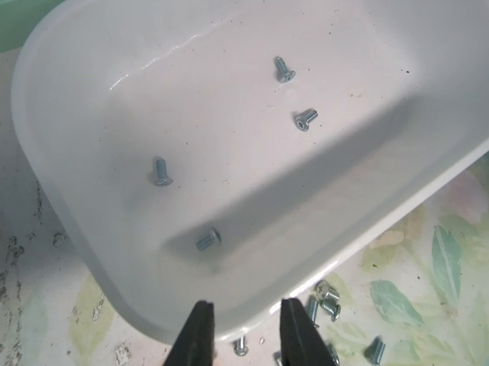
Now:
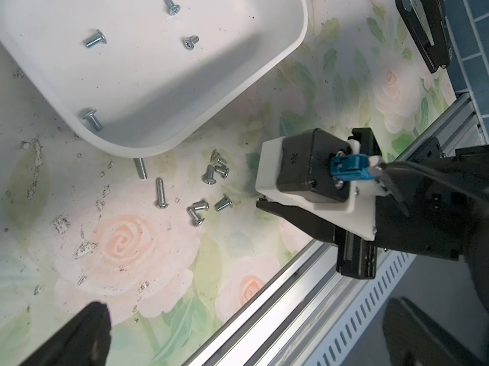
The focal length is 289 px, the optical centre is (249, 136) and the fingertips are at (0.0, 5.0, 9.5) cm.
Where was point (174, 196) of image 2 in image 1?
[259, 334]
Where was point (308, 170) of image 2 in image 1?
out of view
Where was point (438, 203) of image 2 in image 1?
out of view
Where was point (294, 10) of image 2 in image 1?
out of view
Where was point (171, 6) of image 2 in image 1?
[283, 72]
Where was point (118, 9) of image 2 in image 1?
[215, 85]
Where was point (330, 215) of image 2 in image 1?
out of view
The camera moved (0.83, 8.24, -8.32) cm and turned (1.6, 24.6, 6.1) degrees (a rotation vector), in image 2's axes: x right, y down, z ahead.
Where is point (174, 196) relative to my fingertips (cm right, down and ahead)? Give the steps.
Same point in image 1: (259, 334)
Lens distortion: small
With the camera's turn undone = (259, 334) rotated by (-1.6, -24.6, -6.1) degrees = (152, 364)
Shift in y = 364 - 196 = 168 px
Pixels from centre = 364 - 136 = 228 px
Depth = (focal length × move down - pixels from centre × move ahead) / shift = (289 × 8.24 - 228 × (-8.32)) / 168 = (2381.36 - (-1896.96)) / 168 = 4278.32 / 168 = 25.5 cm
Right of the camera ≈ -6.5 cm
Down from the camera ≈ 4.9 cm
Offset = (right, down, depth) - fingertips = (-6.5, 4.9, 25.5) - (0.0, 5.0, 9.5) = (-6.5, -0.1, 16.0) cm
Between the fingers? no
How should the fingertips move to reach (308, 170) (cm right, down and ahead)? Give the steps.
Same point in image 1: out of view, so can't triangulate
Estimated depth ≈ 14.5 cm
Right of the camera = (x - centre x) × depth / focal length = (308 - 249) × 14.5 / 289 = 3.0 cm
Down from the camera = (y - centre y) × depth / focal length = (170 - 136) × 14.5 / 289 = 1.7 cm
Offset = (right, down, depth) - fingertips = (3.0, 1.7, 14.5) - (0.0, 5.0, 9.5) = (3.0, -3.3, 5.0) cm
Between the fingers? no
